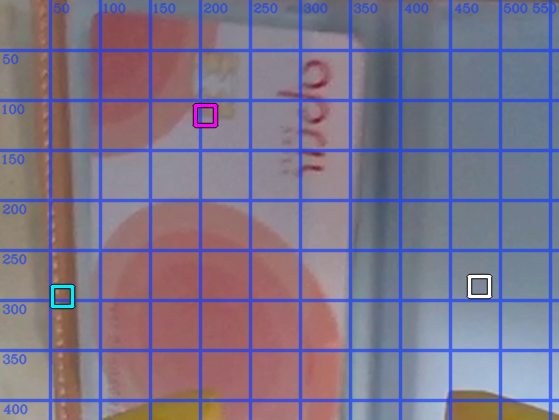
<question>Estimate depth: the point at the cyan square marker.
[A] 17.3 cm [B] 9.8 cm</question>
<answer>A</answer>
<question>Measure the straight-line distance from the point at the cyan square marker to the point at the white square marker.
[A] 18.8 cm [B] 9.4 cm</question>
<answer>B</answer>
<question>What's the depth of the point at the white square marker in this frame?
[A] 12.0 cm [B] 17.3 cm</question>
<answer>A</answer>
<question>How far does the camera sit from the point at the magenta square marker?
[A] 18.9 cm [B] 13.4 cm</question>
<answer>B</answer>
